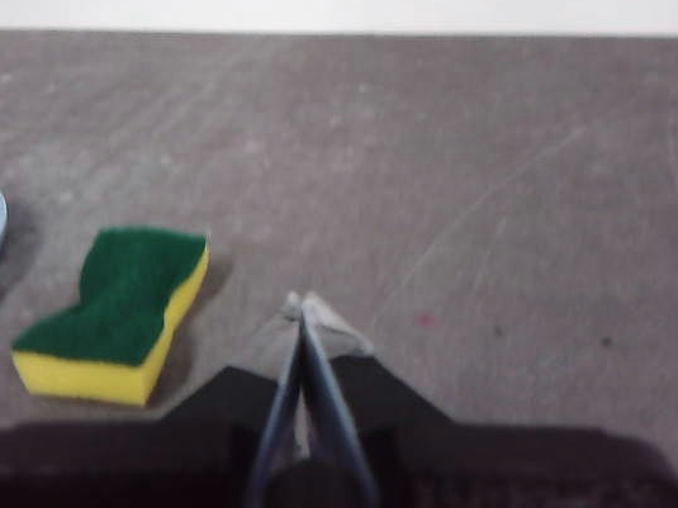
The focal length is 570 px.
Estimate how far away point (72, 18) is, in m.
0.85
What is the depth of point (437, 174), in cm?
44.5
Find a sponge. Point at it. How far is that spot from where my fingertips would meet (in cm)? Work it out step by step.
Where the fingertips would meet: pixel (307, 339), depth ≈ 12.3 cm
Sponge: pixel (118, 311), depth ≈ 28.7 cm
Forward = object depth - fingertip depth = 28.7 - 12.3 = 16.4 cm
Right of the fingertips ≈ -9.3 cm
Down from the fingertips ≈ 2.5 cm
Straight-line distance = √(forward² + right² + down²) = √(16.4² + (-9.3)² + 2.5²) = 19.0 cm
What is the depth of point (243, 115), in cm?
55.7
